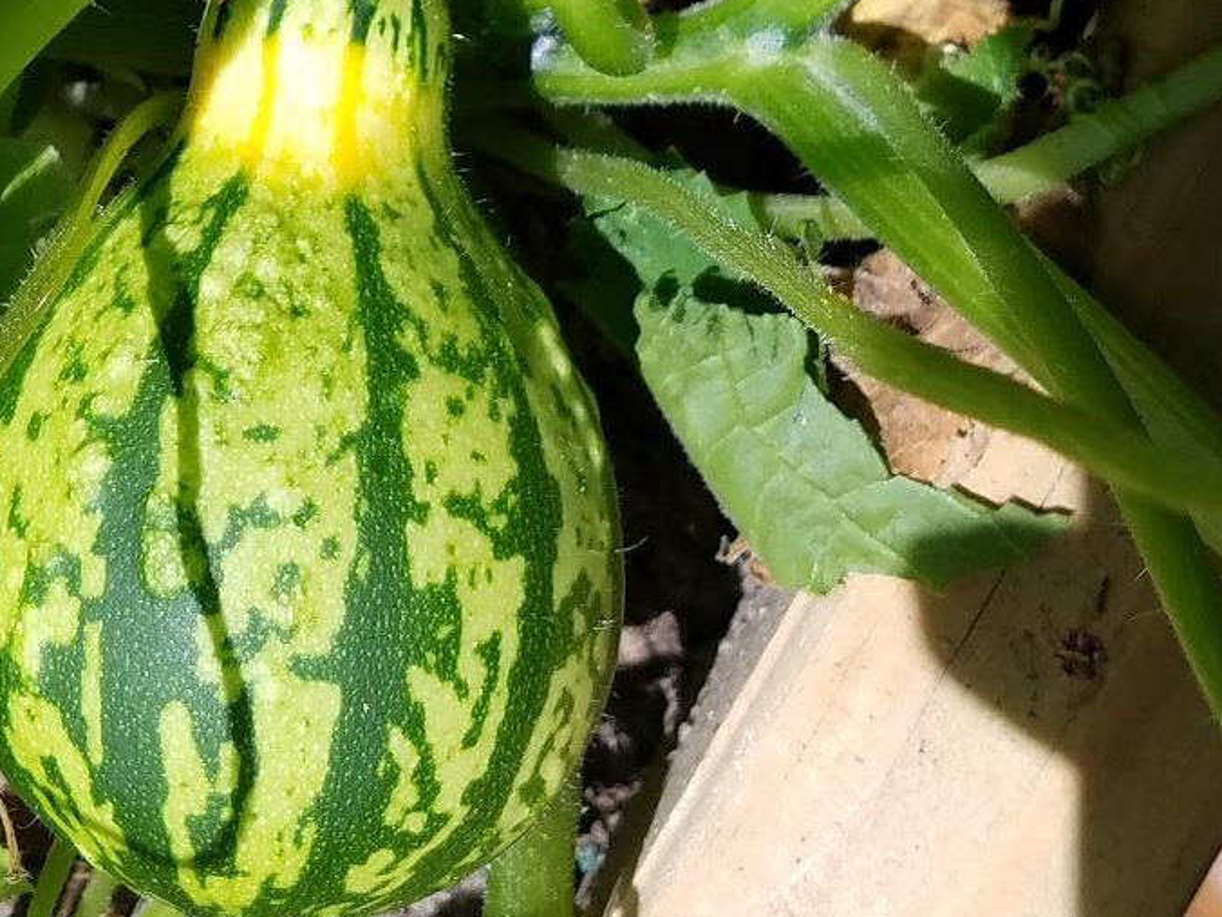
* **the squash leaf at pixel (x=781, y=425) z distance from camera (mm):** 419
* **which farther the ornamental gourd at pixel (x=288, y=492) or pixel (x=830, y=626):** pixel (x=830, y=626)
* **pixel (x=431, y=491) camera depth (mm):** 358
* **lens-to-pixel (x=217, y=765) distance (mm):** 355
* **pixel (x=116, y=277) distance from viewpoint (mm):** 371
